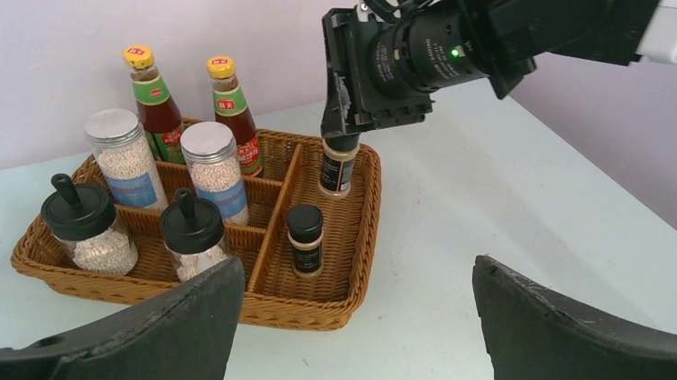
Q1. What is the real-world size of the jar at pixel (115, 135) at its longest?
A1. 12.3 cm

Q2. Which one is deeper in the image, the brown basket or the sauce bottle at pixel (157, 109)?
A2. the sauce bottle

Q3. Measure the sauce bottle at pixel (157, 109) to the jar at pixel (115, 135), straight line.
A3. 9.9 cm

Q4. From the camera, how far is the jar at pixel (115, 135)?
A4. 42.6 cm

